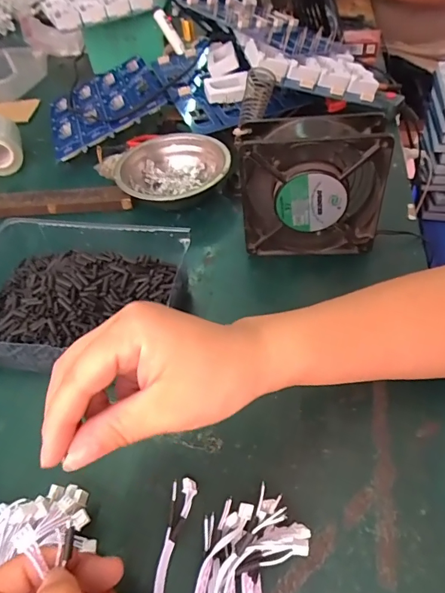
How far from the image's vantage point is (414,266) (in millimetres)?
401

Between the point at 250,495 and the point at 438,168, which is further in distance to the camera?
the point at 438,168

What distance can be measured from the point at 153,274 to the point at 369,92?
0.371 metres

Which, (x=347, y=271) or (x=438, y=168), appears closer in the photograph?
(x=347, y=271)

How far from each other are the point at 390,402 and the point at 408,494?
0.061 metres

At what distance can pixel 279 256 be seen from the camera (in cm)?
41.4

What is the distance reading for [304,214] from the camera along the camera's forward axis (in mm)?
376

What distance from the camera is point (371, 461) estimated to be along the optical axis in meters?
0.274

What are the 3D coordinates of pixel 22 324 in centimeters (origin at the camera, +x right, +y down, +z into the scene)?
(-15.9, 2.3, 33.7)

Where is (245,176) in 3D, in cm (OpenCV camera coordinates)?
(1.9, -10.1, 35.4)

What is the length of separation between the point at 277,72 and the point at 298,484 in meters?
0.441

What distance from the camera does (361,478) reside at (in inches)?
10.55

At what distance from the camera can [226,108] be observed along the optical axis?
545 mm

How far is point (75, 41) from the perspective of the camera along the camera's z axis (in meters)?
0.876

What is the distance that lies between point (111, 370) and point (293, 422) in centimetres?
15.1

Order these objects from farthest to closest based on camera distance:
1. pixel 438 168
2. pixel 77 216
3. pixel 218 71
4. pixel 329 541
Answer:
pixel 438 168 → pixel 218 71 → pixel 77 216 → pixel 329 541

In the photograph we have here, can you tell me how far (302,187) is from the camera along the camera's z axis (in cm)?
35.4

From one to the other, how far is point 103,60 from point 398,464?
80.9 cm

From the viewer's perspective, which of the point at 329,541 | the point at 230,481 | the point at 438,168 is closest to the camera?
the point at 329,541

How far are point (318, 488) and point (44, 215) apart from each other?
40.7 cm

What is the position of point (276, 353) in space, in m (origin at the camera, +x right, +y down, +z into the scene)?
(0.029, 0.031, 0.232)

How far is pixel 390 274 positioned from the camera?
40.3cm

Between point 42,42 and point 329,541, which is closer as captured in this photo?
point 329,541
